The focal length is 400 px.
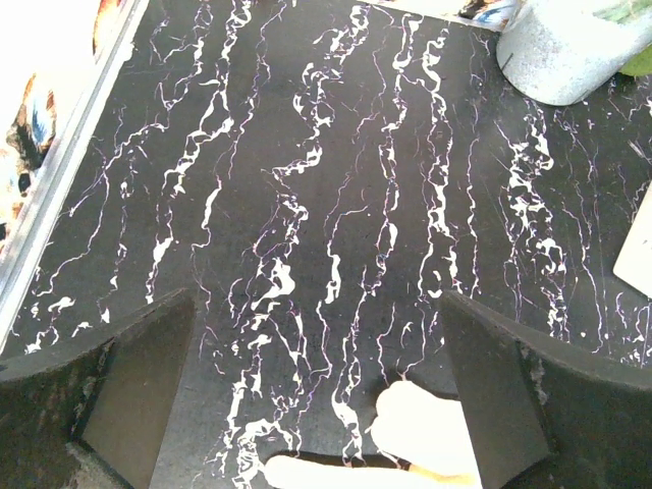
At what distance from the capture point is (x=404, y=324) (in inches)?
15.91

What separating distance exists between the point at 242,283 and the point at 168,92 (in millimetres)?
251

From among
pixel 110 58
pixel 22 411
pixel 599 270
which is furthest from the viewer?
pixel 110 58

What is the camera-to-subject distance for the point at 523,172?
1.581ft

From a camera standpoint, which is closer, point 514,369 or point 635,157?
point 514,369

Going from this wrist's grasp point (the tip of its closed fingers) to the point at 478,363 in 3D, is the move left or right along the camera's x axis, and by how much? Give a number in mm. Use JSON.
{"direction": "right", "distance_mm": 47}

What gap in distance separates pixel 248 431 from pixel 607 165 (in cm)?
52.6

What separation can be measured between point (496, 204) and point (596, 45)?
0.672 ft

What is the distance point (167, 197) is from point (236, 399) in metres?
0.219

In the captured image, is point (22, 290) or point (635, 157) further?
point (635, 157)

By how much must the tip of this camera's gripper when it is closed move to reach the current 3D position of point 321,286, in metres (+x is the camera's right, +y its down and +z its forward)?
(0.004, 0.021, 0.259)

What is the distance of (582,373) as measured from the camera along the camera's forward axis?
0.234 feet

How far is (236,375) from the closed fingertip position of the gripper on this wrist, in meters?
0.255

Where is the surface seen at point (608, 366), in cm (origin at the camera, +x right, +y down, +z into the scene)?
(5.7, 2.3, 7.8)

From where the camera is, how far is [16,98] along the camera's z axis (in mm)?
409

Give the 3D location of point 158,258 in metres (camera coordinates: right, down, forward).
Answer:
(-0.161, 0.010, 0.400)

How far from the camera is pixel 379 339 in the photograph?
1.301 feet

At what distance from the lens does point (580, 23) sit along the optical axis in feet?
1.410

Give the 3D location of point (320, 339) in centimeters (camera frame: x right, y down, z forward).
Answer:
(0.2, 8.9, 39.1)

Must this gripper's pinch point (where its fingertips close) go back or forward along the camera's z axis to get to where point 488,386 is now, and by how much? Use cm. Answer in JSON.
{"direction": "back", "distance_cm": 4.2}

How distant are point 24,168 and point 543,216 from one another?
0.592m

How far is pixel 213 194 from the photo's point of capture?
43.0 cm

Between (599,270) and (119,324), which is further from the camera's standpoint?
(599,270)

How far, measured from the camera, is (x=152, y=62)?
0.480 meters

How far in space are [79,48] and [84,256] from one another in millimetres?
281

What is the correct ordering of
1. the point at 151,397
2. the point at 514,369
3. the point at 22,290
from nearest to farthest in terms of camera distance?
1. the point at 514,369
2. the point at 151,397
3. the point at 22,290

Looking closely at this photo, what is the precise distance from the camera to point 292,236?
16.66 inches
